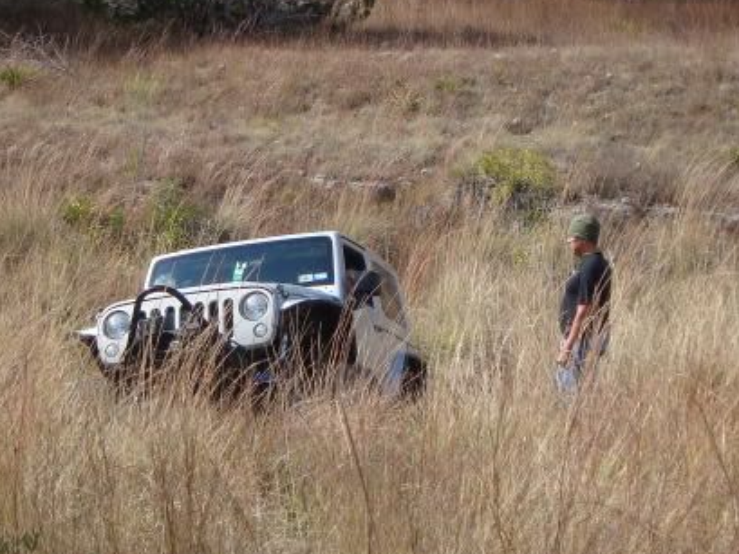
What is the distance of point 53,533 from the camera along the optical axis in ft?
11.2

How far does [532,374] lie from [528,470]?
1836 mm

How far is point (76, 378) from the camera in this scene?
533 cm

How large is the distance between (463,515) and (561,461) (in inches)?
16.0

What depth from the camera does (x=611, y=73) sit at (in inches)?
666

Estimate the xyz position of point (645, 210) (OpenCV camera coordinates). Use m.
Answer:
(2.64, -0.64, 13.06)

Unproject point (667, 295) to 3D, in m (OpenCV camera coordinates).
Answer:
(1.98, 0.12, 9.07)

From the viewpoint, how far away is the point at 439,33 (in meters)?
20.4

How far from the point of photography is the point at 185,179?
43.5 feet

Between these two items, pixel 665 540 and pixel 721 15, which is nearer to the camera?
pixel 665 540

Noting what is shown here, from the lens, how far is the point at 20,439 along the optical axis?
3938 millimetres

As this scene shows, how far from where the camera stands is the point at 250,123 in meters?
15.2

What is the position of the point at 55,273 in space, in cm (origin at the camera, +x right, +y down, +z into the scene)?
(-230, -3, 981)

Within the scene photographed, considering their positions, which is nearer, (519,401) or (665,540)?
(665,540)

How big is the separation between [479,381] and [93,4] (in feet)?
55.5

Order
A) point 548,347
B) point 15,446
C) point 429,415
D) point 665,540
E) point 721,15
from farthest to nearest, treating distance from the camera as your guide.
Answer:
point 721,15, point 548,347, point 429,415, point 15,446, point 665,540

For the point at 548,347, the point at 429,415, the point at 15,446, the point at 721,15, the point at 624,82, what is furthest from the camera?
the point at 721,15

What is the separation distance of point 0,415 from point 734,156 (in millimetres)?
11143

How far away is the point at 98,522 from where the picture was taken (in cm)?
351

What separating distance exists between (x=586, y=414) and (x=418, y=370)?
2.42 meters

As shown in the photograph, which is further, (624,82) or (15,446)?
(624,82)

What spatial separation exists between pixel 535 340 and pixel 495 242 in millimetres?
4509

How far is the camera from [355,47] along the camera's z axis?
18.9m
